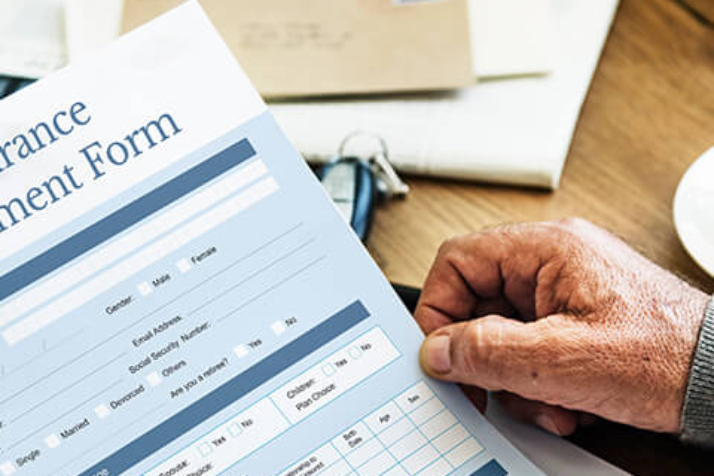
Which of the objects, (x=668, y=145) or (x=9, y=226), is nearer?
(x=9, y=226)

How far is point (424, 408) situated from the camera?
84cm

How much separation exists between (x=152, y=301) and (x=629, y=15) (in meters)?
0.53

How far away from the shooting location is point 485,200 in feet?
3.42

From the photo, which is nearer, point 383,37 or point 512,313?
point 512,313

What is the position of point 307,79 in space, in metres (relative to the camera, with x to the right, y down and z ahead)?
(-0.04, -0.12, 1.11)

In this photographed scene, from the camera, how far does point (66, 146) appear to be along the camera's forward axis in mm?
866

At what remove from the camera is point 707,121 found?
3.53ft

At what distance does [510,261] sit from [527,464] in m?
0.14

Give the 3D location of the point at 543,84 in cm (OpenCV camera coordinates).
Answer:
(15, -12, 111)

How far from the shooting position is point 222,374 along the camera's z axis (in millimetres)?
827

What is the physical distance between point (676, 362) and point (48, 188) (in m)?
0.39

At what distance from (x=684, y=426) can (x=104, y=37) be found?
605 millimetres

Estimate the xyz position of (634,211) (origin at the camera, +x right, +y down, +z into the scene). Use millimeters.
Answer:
(204, -19, 1017)

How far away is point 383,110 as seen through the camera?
3.61 feet

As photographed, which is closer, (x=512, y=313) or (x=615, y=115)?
(x=512, y=313)

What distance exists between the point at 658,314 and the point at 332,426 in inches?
8.5

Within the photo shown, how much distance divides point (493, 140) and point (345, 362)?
0.28 m

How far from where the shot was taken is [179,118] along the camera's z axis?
88 cm

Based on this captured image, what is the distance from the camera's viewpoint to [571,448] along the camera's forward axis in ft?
2.84

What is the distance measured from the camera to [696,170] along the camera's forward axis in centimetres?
102
